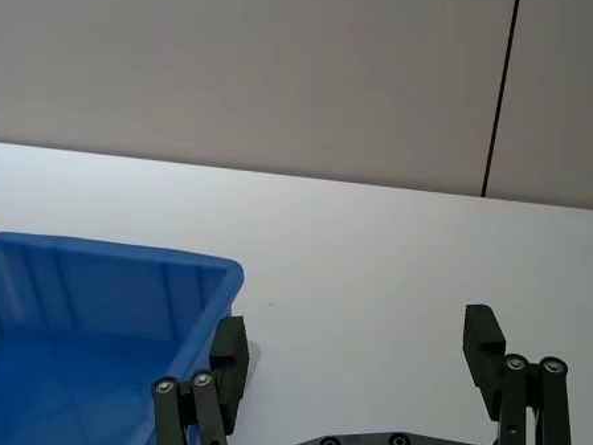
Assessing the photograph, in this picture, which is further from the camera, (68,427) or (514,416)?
(68,427)

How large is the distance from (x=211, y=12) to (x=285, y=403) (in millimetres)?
395

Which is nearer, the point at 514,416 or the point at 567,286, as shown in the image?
the point at 514,416

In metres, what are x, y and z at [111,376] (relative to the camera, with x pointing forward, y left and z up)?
(0.346, 0.116, -0.097)

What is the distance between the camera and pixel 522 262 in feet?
1.476

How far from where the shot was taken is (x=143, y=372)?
1.146ft

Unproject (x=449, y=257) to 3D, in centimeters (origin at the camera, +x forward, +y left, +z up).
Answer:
(45.8, -13.6, -3.1)

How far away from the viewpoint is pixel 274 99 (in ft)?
1.861

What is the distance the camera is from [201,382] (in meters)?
0.155

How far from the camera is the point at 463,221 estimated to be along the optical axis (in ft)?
1.674

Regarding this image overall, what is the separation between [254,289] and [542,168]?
0.328 meters

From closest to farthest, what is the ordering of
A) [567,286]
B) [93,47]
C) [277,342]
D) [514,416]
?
[514,416], [277,342], [567,286], [93,47]

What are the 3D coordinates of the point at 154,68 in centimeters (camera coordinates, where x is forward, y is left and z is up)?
(58.3, 15.7, 17.2)

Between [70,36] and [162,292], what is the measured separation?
1.252ft

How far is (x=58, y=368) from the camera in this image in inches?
13.84

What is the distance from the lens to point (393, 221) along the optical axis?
0.512 meters

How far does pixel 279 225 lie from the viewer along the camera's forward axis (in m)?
0.506

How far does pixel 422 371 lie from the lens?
0.348 metres

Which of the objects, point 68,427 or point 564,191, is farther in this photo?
point 564,191

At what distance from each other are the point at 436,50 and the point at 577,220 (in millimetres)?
224

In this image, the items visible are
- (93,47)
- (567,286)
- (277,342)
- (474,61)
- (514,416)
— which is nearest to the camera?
(514,416)

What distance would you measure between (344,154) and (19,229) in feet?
1.082

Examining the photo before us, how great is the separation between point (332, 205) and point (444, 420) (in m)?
0.268
